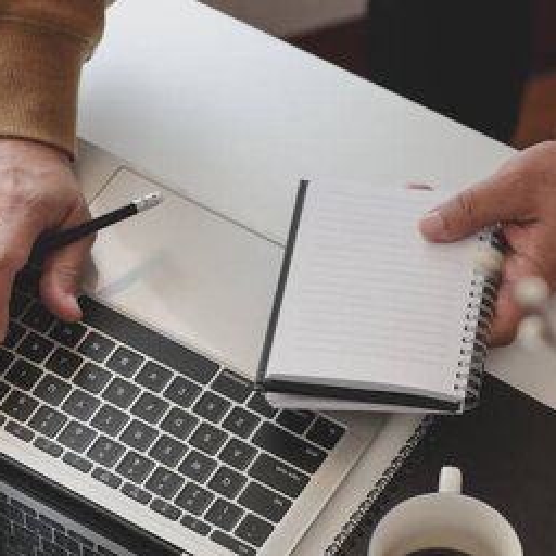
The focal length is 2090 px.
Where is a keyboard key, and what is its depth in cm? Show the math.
Pixel: (148, 342)
Opposite edges: (81, 302), (211, 374)
Span in the image = sqrt((211 - 81)^2 + (374 - 302)^2) = 149 px
Real span ≈ 8.0 cm
Depth = focal length * real span / span in the image = 2090 * 8.0 / 149 = 112.2 cm
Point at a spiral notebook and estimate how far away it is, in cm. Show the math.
Pixel: (374, 307)
Opposite edges: (344, 181), (400, 411)
Span in the image = sqrt((400 - 344)^2 + (411 - 181)^2) = 237 px
Real span ≈ 12.5 cm
Depth = focal length * real span / span in the image = 2090 * 12.5 / 237 = 110.2 cm
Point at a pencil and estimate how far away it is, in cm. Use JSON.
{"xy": [35, 253], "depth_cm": 114.2}
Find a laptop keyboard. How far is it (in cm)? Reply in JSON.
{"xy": [127, 415], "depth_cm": 109.5}
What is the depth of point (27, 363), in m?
1.12
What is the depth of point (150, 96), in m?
1.25
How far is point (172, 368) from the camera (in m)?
1.11
